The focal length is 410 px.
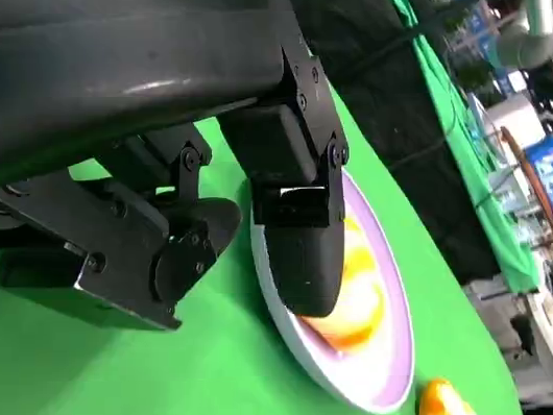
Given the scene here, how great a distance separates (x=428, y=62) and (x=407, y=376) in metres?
0.726

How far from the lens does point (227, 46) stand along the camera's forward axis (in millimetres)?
76

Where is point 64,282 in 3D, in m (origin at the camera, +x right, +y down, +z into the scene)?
(-0.041, 0.014, 0.080)

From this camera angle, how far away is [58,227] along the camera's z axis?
0.252 feet

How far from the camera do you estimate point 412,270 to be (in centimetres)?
48.2

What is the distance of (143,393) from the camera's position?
156 millimetres

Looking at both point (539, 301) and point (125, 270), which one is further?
point (539, 301)

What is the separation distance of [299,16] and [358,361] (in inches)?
28.99

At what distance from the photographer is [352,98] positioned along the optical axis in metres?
0.876

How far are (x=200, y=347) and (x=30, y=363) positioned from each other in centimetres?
7.2

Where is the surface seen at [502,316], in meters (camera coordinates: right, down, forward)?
(1.845, 0.895, 3.287)

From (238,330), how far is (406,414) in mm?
197

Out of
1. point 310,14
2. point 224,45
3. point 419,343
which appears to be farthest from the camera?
point 310,14

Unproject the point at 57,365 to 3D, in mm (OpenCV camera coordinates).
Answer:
(-71, 52, 137)

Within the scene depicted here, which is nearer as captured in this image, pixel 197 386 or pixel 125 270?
pixel 125 270

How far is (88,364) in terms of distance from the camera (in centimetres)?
14.4

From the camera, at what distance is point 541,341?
3.412 feet

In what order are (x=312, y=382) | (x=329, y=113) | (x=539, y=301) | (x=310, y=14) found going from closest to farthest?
(x=329, y=113)
(x=312, y=382)
(x=310, y=14)
(x=539, y=301)

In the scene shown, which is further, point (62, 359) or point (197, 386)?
point (197, 386)

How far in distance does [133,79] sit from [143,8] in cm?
1.2

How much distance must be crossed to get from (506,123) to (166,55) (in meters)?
2.284

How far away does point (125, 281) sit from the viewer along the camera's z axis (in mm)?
90

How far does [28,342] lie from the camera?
0.435ft
